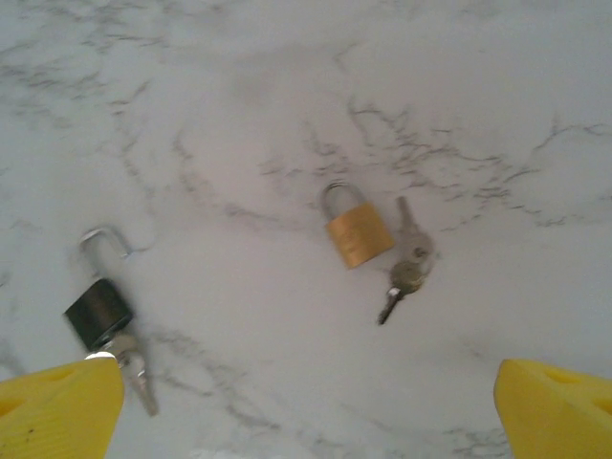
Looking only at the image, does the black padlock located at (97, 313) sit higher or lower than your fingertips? In the image, the black padlock located at (97, 313) appears higher than the fingertips.
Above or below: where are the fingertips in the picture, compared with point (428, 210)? The fingertips appear below point (428, 210) in the picture.
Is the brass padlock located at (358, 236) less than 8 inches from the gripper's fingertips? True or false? true
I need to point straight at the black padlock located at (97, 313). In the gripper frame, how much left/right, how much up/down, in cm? Shift 11.7 centimetres left and 5.5 centimetres down.
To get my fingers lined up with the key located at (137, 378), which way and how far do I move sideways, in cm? Close to 9.5 centimetres left.
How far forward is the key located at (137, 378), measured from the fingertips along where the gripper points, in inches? 3.3 inches or so.
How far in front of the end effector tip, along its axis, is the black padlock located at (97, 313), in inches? Estimated 3.9 inches.
